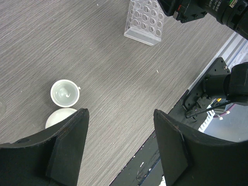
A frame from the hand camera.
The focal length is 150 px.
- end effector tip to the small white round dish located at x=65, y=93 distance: 14.8 cm
